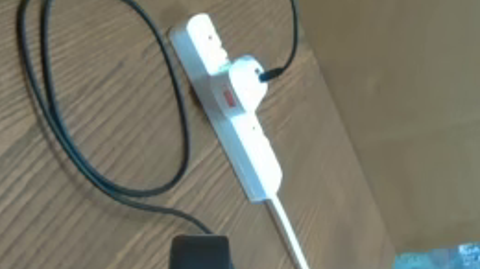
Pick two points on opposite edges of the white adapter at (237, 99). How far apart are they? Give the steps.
Actual size ≈ 20.3 cm
Endpoints: (195, 15), (280, 183)
Size in pixels = √((280 − 195)² + (183 − 15)²) = 188 px
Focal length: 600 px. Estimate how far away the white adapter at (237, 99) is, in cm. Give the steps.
Depth = focal length × actual size ÷ size in pixels = 600 × 20.3 ÷ 188 = 64.8 cm
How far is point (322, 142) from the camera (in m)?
0.89
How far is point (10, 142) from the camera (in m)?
0.39
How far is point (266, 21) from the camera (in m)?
0.83
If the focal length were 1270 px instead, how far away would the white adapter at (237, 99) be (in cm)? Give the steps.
Depth = focal length × actual size ÷ size in pixels = 1270 × 20.3 ÷ 188 = 137.1 cm
